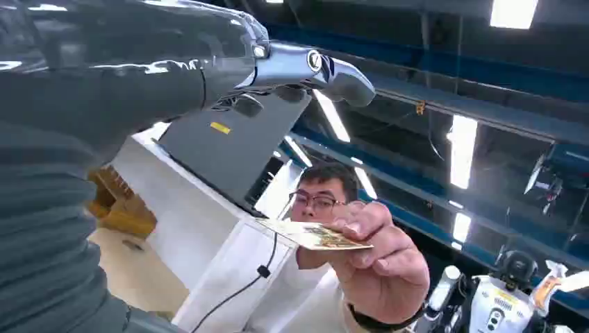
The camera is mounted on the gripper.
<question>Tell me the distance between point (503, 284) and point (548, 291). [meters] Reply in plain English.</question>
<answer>The vector from point (503, 284) to point (548, 291) has a length of 0.20m.</answer>
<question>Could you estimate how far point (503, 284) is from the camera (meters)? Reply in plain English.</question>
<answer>Seen from the camera, point (503, 284) lies at a depth of 1.71m.</answer>
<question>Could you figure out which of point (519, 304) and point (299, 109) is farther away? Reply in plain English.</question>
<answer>Checking point (519, 304) against point (299, 109), the farther from the camera turns out to be point (519, 304).</answer>
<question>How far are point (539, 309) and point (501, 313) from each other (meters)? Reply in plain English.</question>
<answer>The straight-line distance between point (539, 309) and point (501, 313) is 0.20m.</answer>
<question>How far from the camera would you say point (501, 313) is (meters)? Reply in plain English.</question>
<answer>The camera depth at point (501, 313) is 1.62m.</answer>
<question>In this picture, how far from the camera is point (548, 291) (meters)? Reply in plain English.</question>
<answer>Measured from the camera, point (548, 291) is 1.59m away.</answer>
